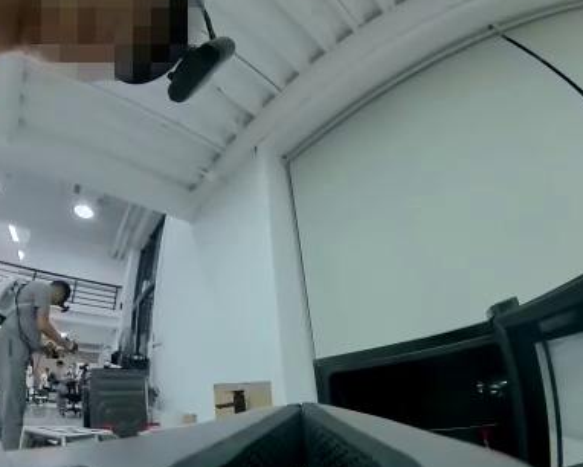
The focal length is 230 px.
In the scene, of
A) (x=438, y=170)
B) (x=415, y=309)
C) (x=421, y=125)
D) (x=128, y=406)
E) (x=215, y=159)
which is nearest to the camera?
(x=415, y=309)

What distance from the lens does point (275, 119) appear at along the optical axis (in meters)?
1.795

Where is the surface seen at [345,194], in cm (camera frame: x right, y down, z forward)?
(31.2, -23.3, 134.8)

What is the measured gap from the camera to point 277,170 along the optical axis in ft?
5.785

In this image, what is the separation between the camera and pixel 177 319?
199.0 centimetres

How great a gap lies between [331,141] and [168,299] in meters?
2.248

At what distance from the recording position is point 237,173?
2052 mm

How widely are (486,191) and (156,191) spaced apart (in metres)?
2.644

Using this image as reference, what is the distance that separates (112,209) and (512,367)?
690.7 cm

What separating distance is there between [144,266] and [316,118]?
5258 millimetres

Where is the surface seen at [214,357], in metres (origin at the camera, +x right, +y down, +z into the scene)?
(-0.534, 0.813, 1.357)

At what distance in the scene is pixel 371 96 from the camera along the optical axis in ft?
4.901

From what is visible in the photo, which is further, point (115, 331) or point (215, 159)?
point (115, 331)

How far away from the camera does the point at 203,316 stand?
163.4 centimetres

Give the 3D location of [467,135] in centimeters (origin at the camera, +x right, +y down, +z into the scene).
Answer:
(83.5, -52.4, 95.6)

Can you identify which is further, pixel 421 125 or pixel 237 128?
pixel 237 128

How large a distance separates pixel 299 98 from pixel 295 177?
59.5 cm

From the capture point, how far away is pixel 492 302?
648 millimetres

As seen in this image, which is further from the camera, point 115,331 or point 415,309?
point 115,331

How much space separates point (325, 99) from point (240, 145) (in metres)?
0.802

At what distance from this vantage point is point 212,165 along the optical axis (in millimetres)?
2259

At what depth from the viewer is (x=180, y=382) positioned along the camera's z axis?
5.290 ft

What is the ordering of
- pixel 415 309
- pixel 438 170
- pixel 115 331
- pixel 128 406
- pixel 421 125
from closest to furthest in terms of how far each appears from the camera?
1. pixel 415 309
2. pixel 438 170
3. pixel 421 125
4. pixel 128 406
5. pixel 115 331
